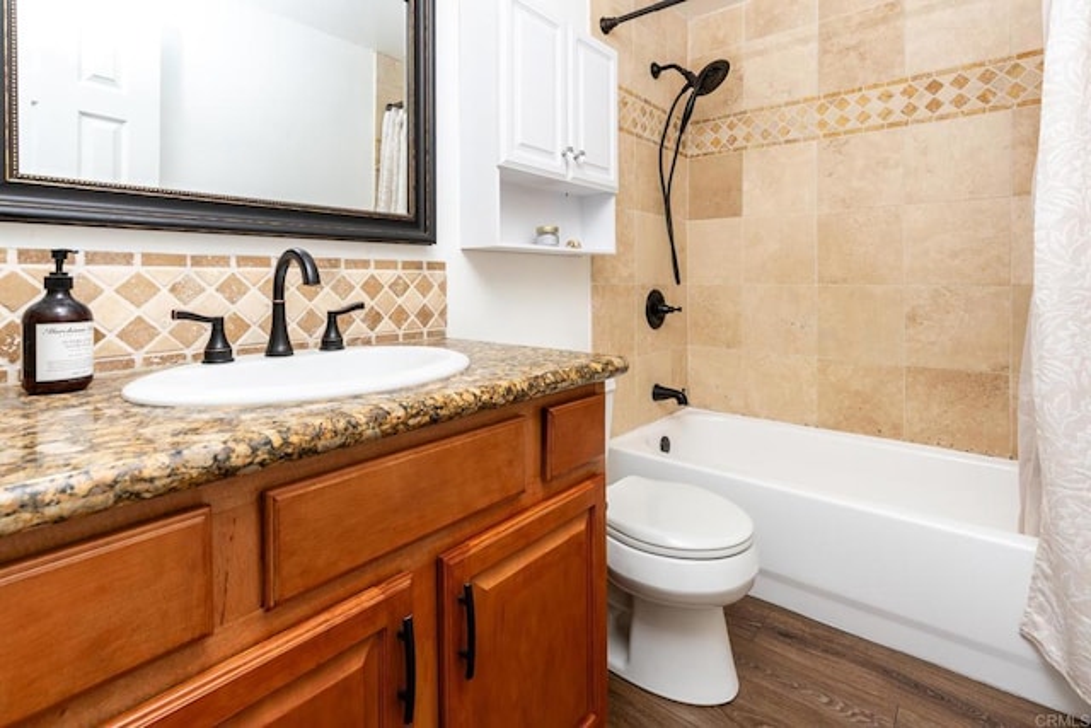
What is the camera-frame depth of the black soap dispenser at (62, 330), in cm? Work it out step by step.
Edges: (57, 248), (57, 393)
Actual size parallel to the image plane ≈ 20.1 cm
Size in the image = 393 - 248 = 145 px
Focal length ≈ 550 px
Depth = focal length * actual size / size in the image = 550 * 20.1 / 145 = 76.2 cm
